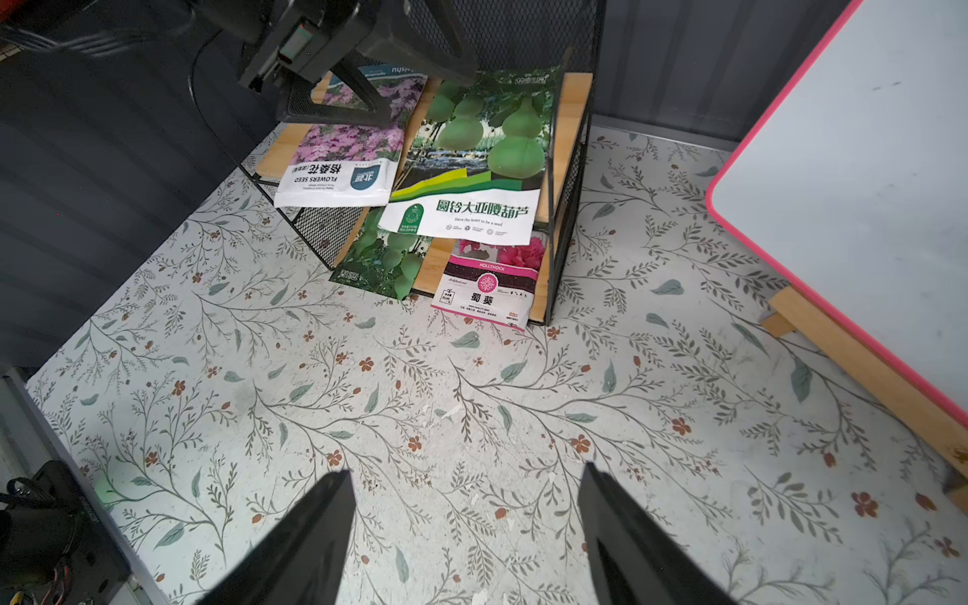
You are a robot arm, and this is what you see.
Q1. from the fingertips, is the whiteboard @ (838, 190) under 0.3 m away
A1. no

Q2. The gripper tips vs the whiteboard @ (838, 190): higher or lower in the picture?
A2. lower

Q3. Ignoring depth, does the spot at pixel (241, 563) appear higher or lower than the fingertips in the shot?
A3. lower

